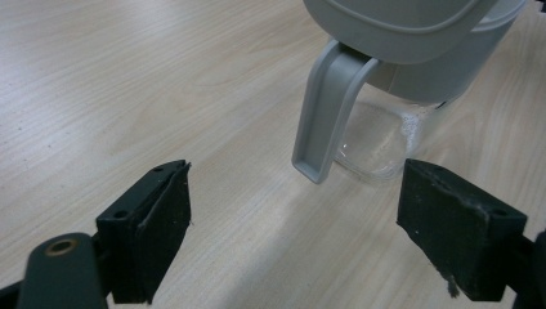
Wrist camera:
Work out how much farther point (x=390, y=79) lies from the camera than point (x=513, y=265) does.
about 2.6 in
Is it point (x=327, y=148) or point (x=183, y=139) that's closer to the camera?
point (x=327, y=148)
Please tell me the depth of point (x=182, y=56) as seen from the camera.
about 10.8 in
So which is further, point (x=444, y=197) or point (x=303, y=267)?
point (x=303, y=267)
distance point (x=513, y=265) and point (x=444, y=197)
about 0.8 in
